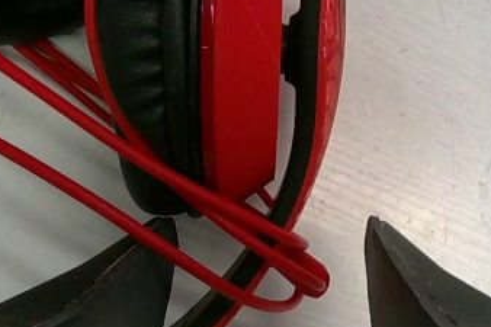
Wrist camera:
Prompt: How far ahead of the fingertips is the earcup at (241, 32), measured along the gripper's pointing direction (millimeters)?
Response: 15

